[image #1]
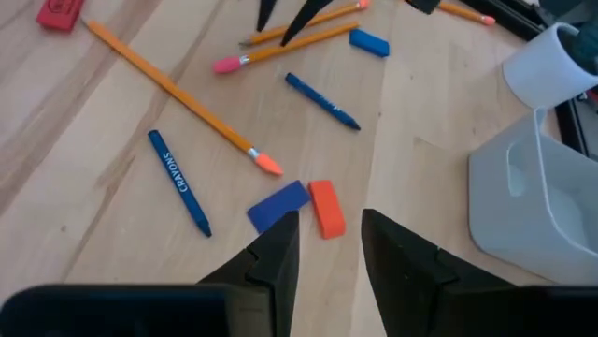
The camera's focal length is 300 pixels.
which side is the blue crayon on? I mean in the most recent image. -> left
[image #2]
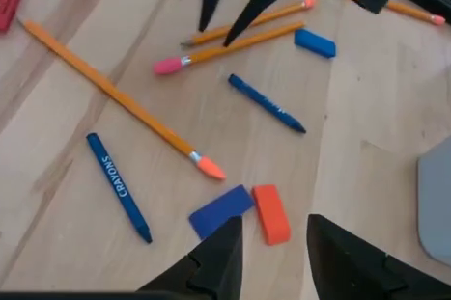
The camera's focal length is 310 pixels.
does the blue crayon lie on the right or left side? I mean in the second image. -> left
